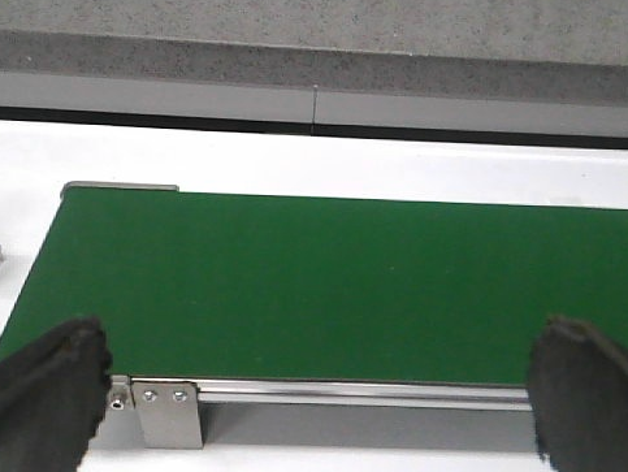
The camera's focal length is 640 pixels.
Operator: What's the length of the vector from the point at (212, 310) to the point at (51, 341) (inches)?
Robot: Looks like 11.1 inches.
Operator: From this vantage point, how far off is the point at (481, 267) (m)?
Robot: Somewhere near 0.409 metres.
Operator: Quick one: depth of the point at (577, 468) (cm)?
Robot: The point at (577, 468) sits about 9.5 centimetres away.
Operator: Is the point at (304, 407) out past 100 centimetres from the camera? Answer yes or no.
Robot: no
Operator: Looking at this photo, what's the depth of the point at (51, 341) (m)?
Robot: It's roughly 0.094 metres from the lens.
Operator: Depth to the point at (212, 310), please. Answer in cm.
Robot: About 37.5 centimetres from the camera.
